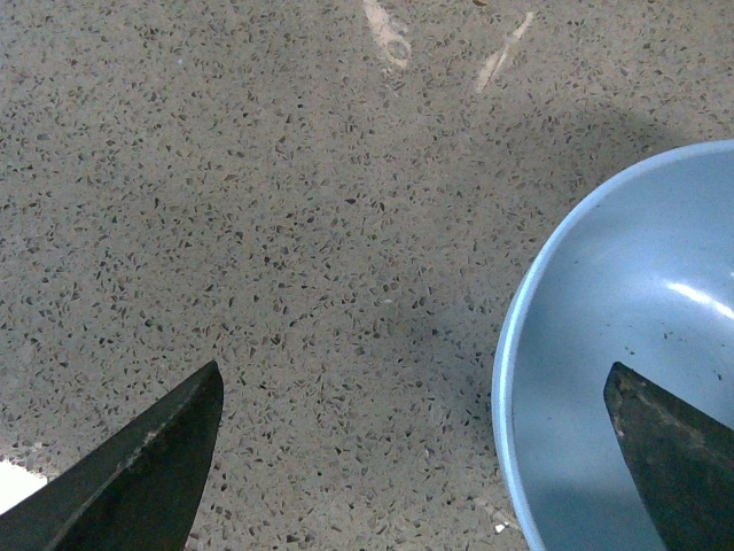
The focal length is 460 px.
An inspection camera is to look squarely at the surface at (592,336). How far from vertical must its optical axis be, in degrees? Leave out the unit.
1
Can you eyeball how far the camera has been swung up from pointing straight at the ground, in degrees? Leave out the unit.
13
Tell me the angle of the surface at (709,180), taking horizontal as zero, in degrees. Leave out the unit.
79
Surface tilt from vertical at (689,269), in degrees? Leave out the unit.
47
